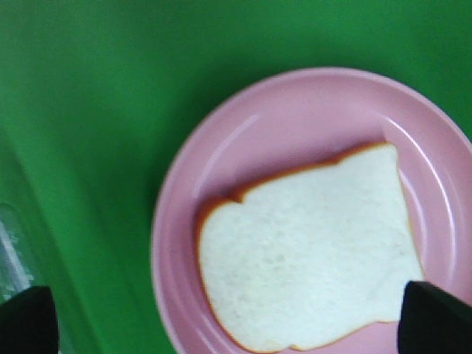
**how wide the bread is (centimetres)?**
12.8

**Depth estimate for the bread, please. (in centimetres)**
25.4

